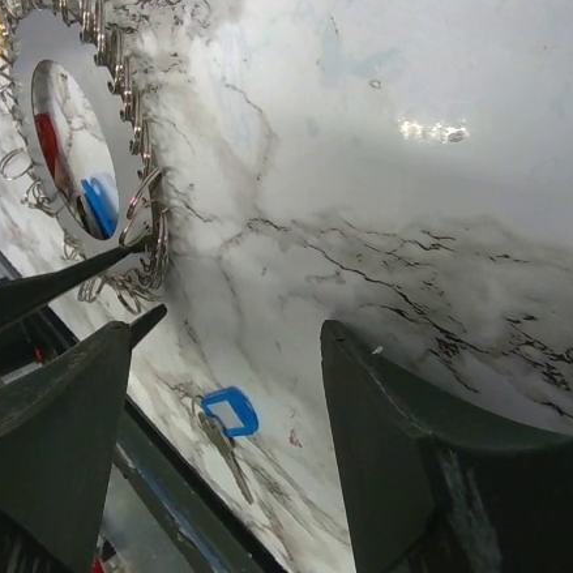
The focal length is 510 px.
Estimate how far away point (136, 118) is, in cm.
18.7
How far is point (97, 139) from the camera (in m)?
0.24
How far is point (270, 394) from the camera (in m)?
0.20
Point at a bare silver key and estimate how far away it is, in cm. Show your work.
Location: (210, 426)
Opposite edges: (203, 412), (250, 489)
Size in pixels = √((250 − 203)² + (489 − 412)²) = 90 px
Actual size ≈ 4.5 cm
Depth = focal length × actual size ÷ size in pixels = 510 × 4.5 ÷ 90 = 25.5 cm
